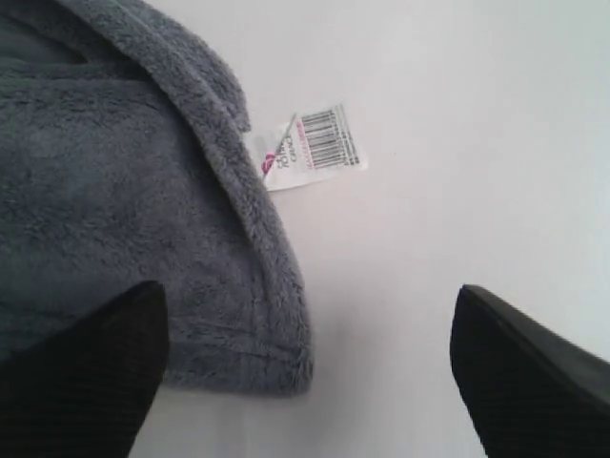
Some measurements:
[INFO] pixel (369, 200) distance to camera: 17.9 centimetres
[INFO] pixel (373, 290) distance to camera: 17.5 centimetres
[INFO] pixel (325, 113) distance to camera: 18.6 centimetres
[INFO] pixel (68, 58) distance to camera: 19.9 centimetres
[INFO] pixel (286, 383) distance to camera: 17.4 centimetres
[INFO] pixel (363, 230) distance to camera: 17.8 centimetres
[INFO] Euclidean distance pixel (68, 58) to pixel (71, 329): 15.0 centimetres
